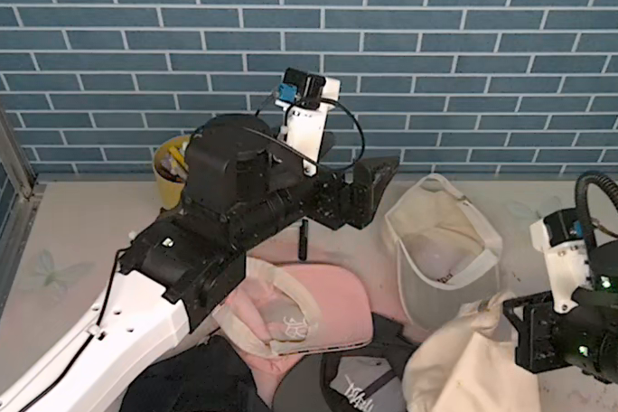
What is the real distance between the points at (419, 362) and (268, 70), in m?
0.56
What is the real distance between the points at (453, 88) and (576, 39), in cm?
20.3
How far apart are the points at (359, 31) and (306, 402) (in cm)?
56.8
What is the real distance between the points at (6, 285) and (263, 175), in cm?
73.9
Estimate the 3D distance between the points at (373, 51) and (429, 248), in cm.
33.8
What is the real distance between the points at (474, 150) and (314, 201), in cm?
67.5
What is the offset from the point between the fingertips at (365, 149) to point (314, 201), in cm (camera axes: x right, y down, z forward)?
-5.3, 5.9, -7.1
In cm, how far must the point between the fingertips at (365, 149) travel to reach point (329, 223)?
10.9
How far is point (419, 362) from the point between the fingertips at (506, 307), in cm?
13.0
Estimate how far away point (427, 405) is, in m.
0.69
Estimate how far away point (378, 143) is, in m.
1.21
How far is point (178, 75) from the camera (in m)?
1.10
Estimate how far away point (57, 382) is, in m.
0.46
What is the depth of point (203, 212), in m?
0.55
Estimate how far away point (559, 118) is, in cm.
116.5
